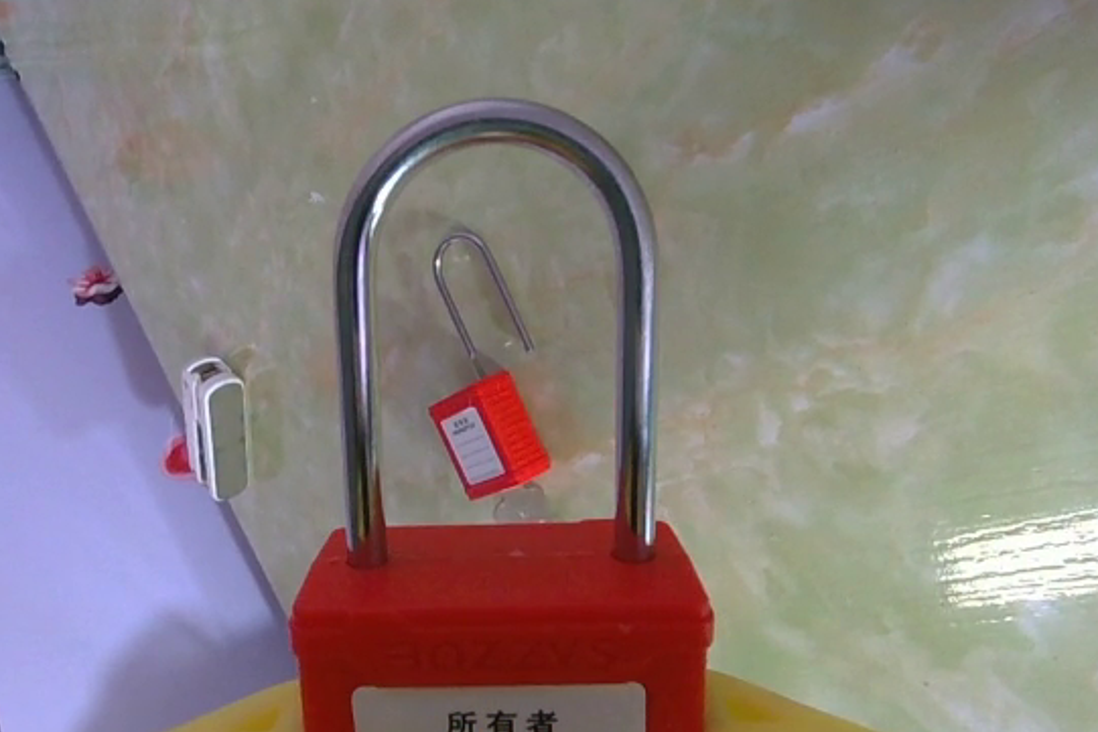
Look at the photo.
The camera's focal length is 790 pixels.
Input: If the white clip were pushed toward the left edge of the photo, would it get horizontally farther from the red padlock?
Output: yes
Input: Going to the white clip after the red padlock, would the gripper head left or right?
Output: left
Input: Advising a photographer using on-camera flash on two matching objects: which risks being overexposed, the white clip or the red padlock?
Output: the red padlock
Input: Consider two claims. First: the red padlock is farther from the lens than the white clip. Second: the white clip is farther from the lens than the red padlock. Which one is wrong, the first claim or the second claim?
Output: the first claim
